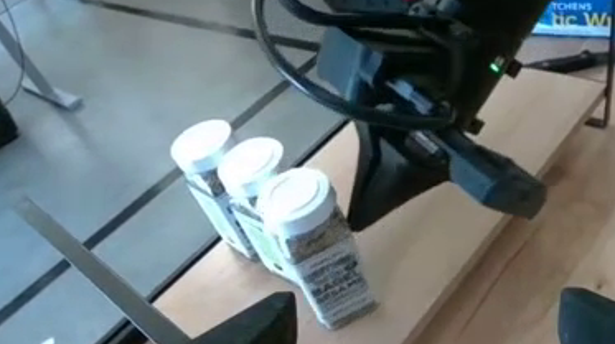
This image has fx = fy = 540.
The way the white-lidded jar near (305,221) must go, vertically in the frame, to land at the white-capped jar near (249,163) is up.
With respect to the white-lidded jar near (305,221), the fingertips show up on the right side of the frame.
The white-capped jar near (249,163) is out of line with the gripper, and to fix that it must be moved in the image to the right.
